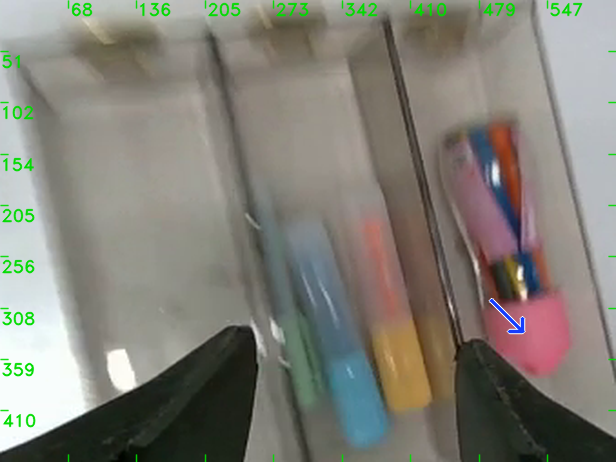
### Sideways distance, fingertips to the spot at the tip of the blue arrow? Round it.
It's 8cm to the right.

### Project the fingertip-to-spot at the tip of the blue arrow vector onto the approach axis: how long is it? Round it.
Close to 12cm.

